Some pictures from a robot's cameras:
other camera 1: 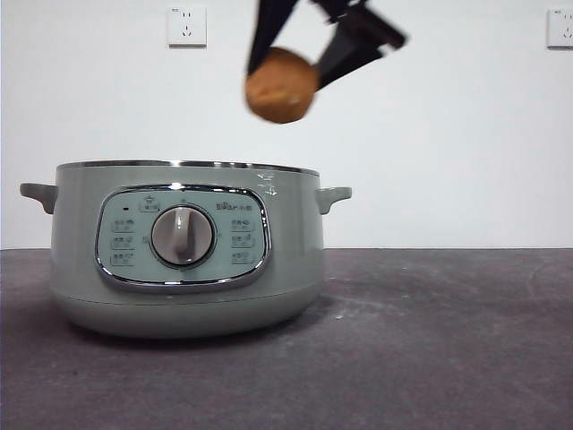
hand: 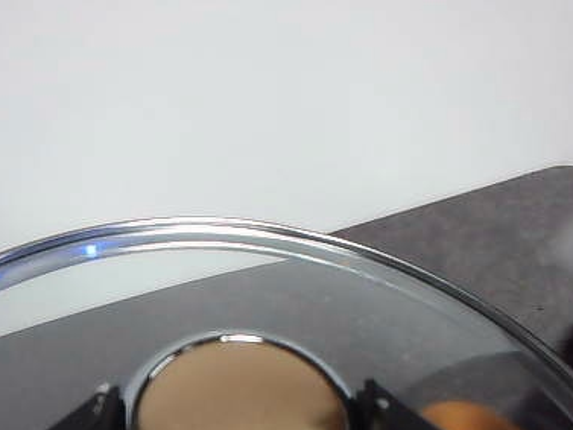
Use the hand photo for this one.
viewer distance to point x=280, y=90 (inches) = 34
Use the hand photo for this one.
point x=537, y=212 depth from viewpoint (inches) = 41
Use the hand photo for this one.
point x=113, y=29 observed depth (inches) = 29
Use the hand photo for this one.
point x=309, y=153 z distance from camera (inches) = 37
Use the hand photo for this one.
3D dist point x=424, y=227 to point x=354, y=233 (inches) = 4
